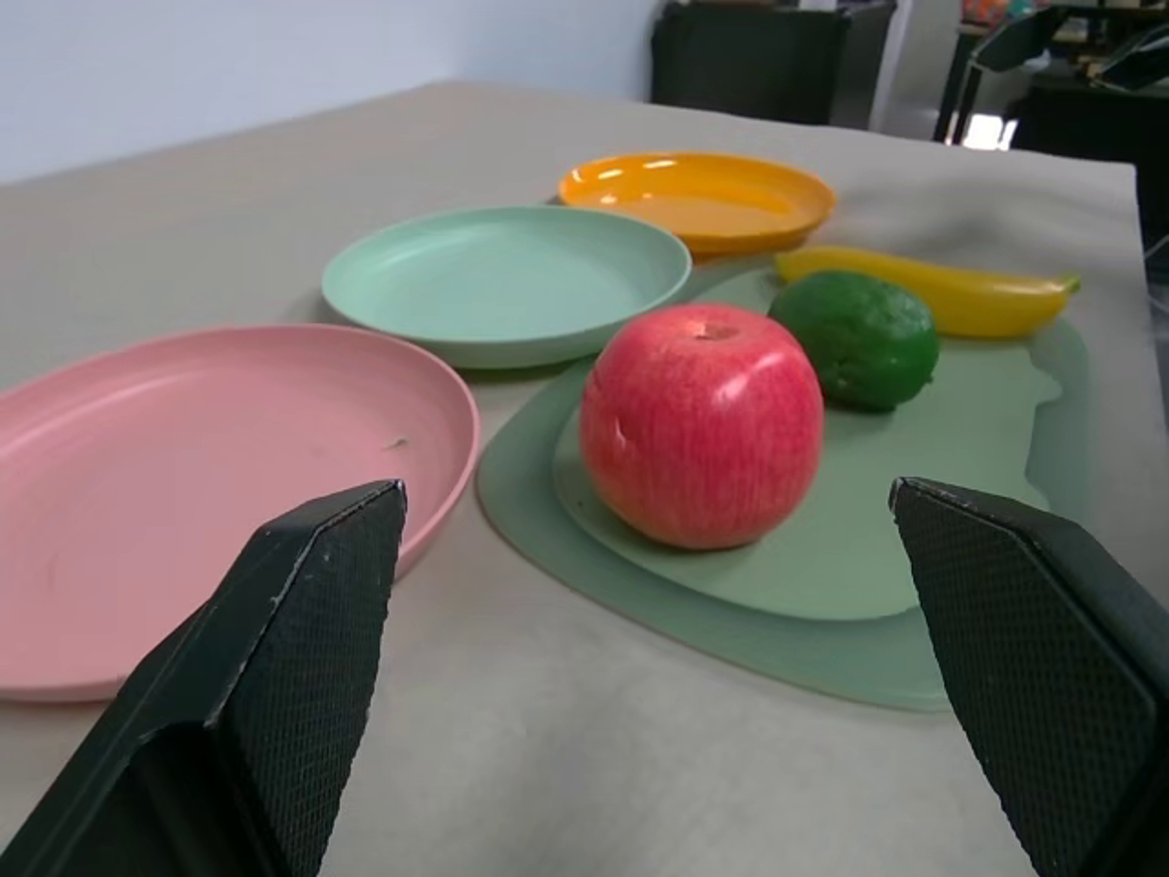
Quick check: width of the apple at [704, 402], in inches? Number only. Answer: 2.9
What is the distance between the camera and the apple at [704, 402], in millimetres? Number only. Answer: 200
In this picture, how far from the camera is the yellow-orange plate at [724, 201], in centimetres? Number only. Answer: 54.6
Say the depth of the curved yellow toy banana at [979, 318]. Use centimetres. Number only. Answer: 34.5
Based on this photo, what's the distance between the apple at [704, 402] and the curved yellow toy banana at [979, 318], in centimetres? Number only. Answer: 22.1
